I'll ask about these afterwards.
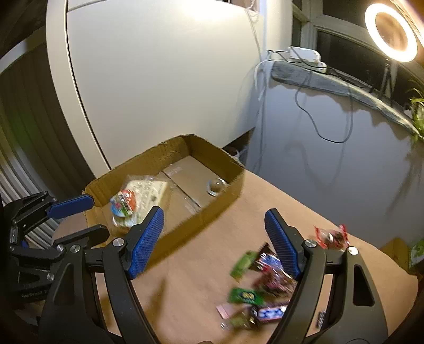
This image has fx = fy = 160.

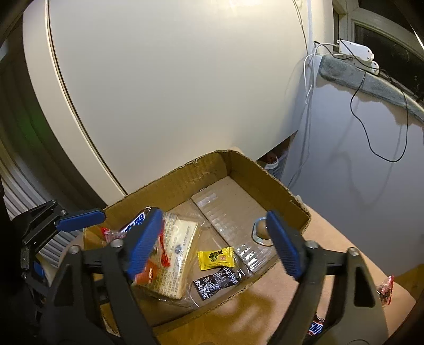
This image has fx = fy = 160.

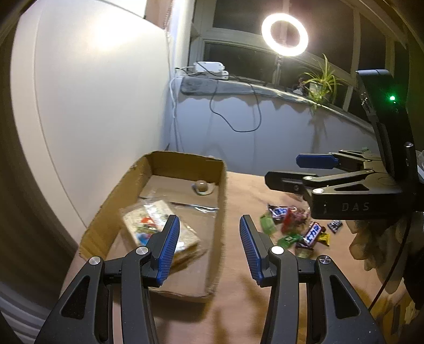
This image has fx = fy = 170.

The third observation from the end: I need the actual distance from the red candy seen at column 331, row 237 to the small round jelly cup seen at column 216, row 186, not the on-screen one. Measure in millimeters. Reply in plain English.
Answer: The distance from the red candy seen at column 331, row 237 to the small round jelly cup seen at column 216, row 186 is 221 millimetres.
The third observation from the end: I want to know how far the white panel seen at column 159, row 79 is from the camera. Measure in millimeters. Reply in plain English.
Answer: From the lens, the white panel seen at column 159, row 79 is about 304 millimetres away.
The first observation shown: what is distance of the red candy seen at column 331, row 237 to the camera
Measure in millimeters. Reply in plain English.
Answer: The distance from the camera to the red candy seen at column 331, row 237 is 190 millimetres.
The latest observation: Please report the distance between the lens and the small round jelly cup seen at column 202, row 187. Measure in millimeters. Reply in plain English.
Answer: The distance between the lens and the small round jelly cup seen at column 202, row 187 is 323 millimetres.
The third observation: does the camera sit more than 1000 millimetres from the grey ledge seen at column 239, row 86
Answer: no
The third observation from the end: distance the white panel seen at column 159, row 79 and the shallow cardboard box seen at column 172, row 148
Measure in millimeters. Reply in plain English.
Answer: Straight-line distance, the white panel seen at column 159, row 79 to the shallow cardboard box seen at column 172, row 148: 158 millimetres.
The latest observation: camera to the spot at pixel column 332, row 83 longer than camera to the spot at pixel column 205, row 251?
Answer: yes
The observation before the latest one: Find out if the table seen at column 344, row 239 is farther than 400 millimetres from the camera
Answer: no
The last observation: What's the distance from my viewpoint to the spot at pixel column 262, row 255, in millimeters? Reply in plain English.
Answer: From where the picture was taken, the spot at pixel column 262, row 255 is about 75 millimetres away.
